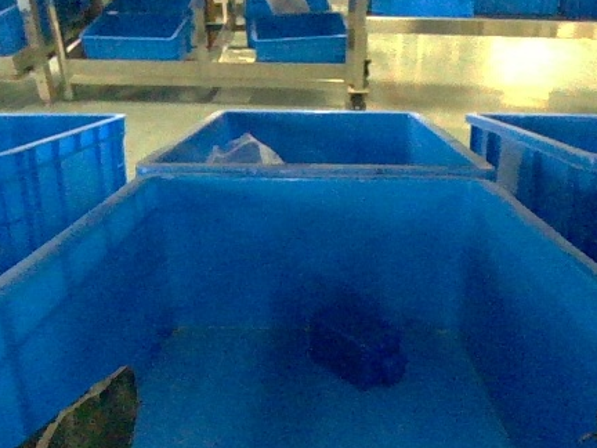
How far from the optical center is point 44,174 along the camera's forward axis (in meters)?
0.704

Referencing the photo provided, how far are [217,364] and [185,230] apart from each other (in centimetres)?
12.7

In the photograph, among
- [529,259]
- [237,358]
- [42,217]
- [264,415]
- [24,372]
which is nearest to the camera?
[24,372]

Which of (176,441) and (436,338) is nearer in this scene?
(176,441)

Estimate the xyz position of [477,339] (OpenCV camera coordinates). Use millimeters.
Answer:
(151, 98, 462)

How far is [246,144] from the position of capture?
0.753 m

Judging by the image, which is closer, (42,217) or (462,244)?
(462,244)

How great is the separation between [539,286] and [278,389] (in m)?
0.223

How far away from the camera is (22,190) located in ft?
2.144

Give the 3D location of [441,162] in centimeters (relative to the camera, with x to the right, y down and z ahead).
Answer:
(17.6, -7.5, 69.5)

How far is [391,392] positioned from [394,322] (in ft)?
0.337

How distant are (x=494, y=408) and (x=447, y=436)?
4.9 centimetres

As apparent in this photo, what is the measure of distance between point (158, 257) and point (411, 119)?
0.563 m

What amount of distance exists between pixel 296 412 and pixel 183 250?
192 millimetres

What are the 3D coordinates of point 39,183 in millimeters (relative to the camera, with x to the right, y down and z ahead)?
(-312, -48, 691)

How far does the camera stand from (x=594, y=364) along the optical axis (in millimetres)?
272

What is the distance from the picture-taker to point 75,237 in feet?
1.150

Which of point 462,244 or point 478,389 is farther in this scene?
point 462,244

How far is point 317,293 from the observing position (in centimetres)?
53.7

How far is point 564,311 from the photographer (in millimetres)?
310

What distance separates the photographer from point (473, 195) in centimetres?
49.3

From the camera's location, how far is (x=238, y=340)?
52.6 centimetres

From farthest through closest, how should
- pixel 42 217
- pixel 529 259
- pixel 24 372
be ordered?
pixel 42 217 > pixel 529 259 > pixel 24 372
